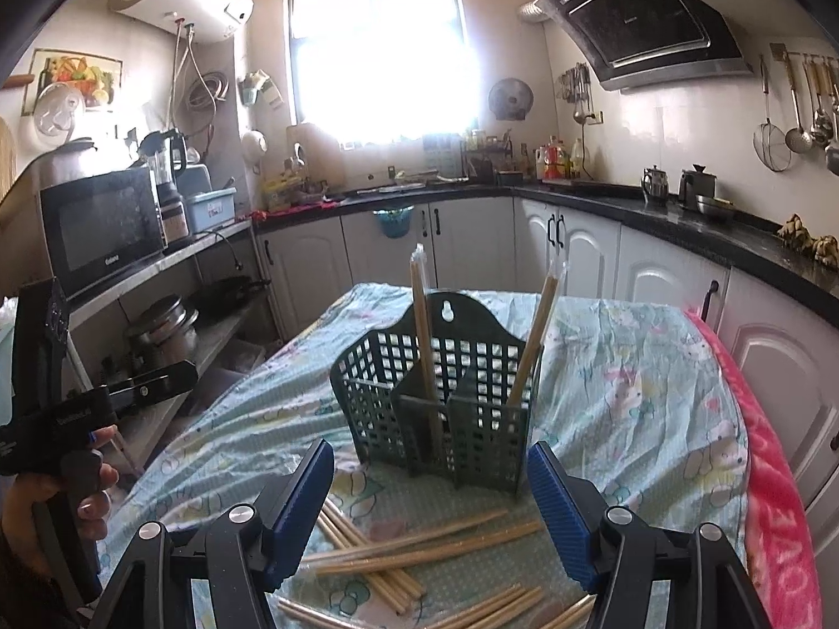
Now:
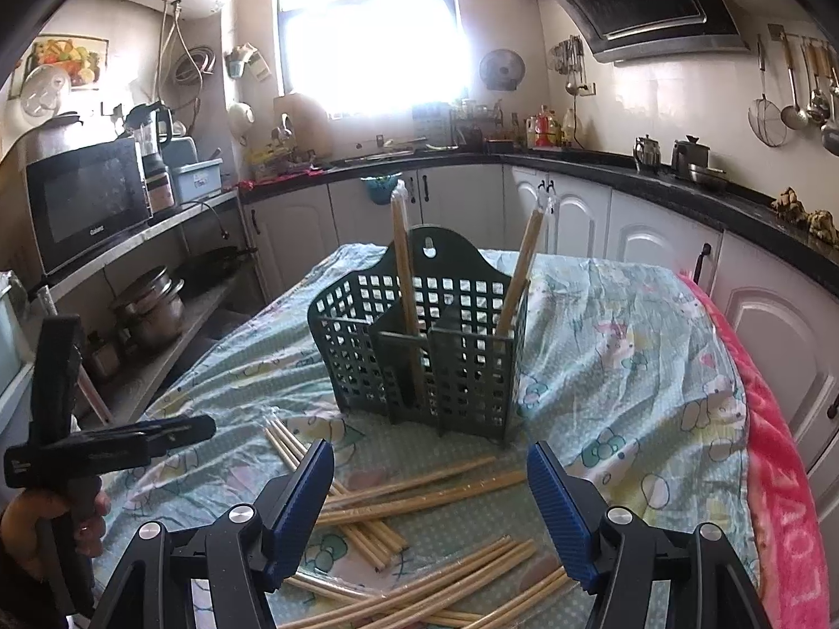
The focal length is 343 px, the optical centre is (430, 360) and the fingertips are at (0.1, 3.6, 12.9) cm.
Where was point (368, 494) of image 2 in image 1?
[389, 545]
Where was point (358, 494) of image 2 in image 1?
[380, 545]
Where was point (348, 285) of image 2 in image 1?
[367, 343]
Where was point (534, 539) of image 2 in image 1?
[542, 586]
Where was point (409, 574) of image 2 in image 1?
[428, 618]
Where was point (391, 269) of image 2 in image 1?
[410, 329]
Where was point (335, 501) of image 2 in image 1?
[358, 551]
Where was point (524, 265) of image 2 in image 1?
[539, 330]
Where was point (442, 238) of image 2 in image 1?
[459, 303]
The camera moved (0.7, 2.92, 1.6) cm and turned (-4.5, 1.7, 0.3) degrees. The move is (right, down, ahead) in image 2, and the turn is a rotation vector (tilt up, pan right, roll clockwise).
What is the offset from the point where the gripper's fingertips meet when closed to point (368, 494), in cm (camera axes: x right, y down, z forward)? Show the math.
In image 1: (389, 545)
Lens distortion: too large to triangulate
Depth by eye ≈ 24.5 cm
Right of the camera ≈ -4.8 cm
Down from the camera ≈ 10.3 cm
Offset = (right, down, depth) - fingertips = (-4.8, 10.3, 24.5) - (0.1, 3.6, 12.9) = (-4.9, 6.7, 11.6) cm
Between the fingers? no
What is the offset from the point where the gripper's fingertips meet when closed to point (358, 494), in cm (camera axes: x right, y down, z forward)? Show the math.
In image 1: (380, 545)
Lens distortion: too large to triangulate
Depth by eye ≈ 24.4 cm
Right of the camera ≈ -5.5 cm
Down from the camera ≈ 10.3 cm
Offset = (right, down, depth) - fingertips = (-5.5, 10.3, 24.4) - (0.1, 3.6, 12.9) = (-5.6, 6.7, 11.5) cm
Between the fingers? no
